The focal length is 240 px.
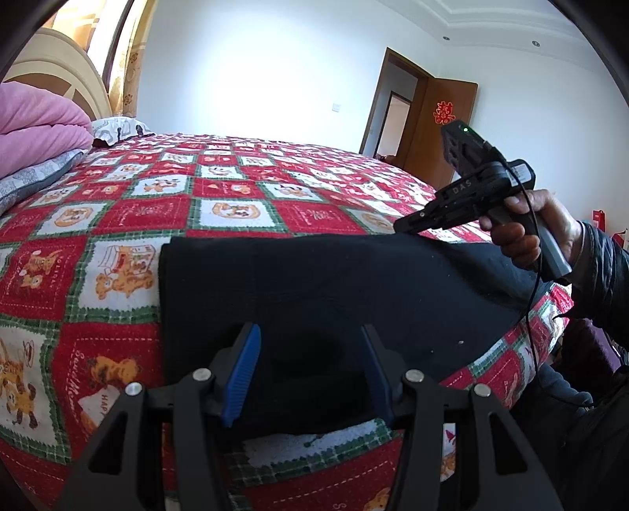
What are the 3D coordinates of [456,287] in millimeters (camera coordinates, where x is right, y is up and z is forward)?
(150, -19, 208)

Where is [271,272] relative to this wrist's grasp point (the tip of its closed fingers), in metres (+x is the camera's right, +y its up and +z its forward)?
(-0.022, 0.033, 0.018)

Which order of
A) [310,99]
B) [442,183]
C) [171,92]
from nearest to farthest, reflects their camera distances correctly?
[171,92]
[310,99]
[442,183]

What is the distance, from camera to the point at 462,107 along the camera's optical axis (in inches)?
75.10

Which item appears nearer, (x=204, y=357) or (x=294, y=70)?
(x=204, y=357)

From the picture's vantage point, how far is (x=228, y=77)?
1.59 meters

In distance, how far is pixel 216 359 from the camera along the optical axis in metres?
0.08

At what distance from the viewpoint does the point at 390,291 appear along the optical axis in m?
0.17

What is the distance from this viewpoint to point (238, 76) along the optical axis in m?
1.62

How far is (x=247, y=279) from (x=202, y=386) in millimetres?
79

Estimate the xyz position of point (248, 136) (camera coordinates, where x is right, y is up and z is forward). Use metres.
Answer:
(-0.567, 1.275, 2.028)

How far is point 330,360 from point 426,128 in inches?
131.72

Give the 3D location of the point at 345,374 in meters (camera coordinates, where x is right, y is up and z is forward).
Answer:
(0.021, -0.057, 0.119)

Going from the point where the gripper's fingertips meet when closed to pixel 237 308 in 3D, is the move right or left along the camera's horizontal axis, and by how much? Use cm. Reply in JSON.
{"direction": "left", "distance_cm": 3.7}

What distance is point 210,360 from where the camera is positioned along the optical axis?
0.10m

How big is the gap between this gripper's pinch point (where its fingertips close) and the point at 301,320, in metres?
0.007

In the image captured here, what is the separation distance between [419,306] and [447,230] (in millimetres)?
340

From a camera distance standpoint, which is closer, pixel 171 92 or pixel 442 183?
pixel 171 92

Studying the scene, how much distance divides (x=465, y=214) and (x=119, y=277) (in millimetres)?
347

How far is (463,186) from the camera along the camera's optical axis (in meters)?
0.18

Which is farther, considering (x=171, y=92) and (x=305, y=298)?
(x=171, y=92)

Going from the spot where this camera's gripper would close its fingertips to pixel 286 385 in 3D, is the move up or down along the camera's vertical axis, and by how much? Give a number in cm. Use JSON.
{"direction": "down", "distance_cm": 2.3}

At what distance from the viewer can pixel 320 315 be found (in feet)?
0.46

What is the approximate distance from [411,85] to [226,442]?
530.4 centimetres

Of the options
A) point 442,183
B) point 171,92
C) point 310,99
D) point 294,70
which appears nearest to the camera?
point 171,92

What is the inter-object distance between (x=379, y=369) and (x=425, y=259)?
164 mm

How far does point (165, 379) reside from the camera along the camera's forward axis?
92 mm
